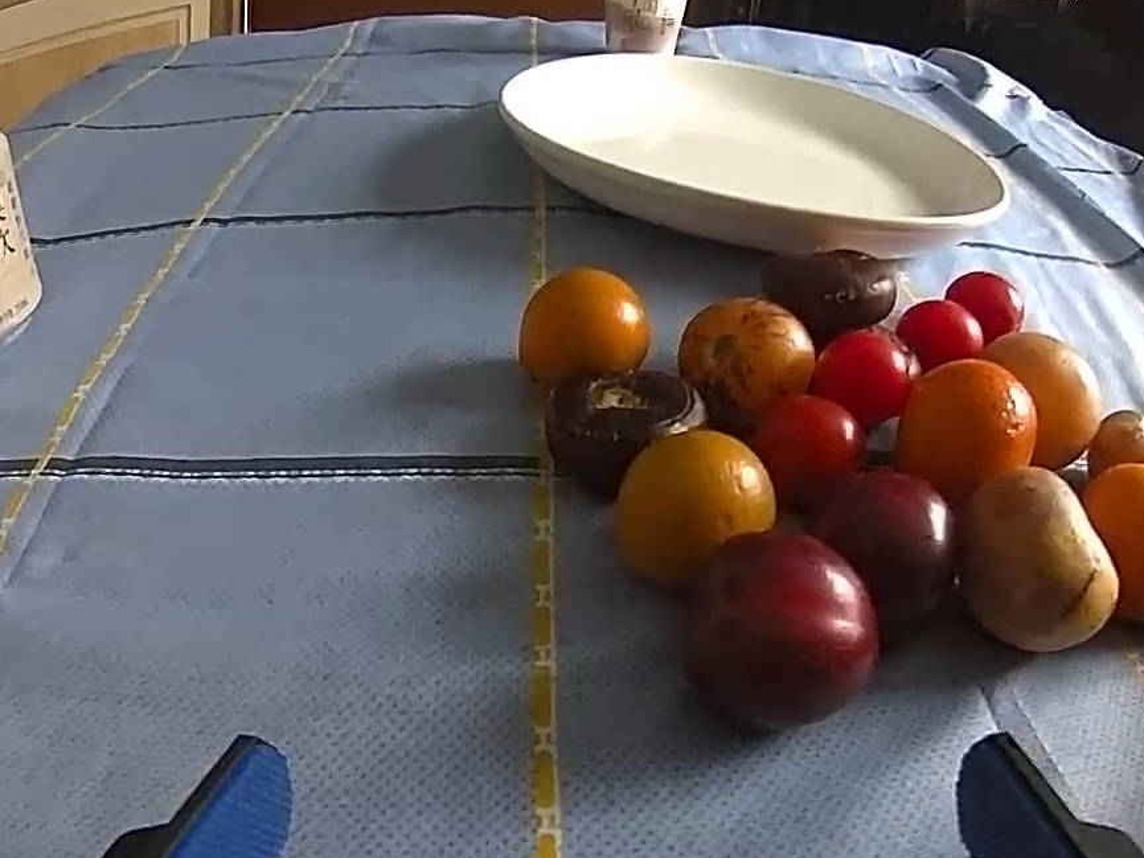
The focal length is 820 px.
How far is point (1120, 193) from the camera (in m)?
0.499
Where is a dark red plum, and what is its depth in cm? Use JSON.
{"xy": [782, 629], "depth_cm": 15.0}
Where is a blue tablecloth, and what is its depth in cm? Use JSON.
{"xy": [319, 600], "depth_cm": 18.3}
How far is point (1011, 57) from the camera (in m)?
1.258
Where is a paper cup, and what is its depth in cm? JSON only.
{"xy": [650, 1], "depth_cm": 52.3}
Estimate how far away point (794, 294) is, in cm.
23.9
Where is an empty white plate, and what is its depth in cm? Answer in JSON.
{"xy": [755, 151], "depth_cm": 41.9}
